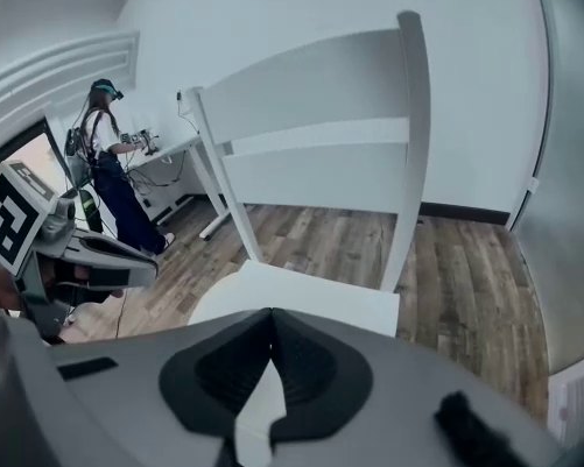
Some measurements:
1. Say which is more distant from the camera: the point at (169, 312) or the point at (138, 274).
The point at (169, 312).
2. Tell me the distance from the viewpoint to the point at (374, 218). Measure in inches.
47.4 in.
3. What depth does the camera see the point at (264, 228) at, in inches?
54.5 in.
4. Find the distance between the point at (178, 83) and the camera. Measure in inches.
41.8 in.
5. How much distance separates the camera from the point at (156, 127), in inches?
58.7 in.
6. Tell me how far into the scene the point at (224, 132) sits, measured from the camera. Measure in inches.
10.7 in.
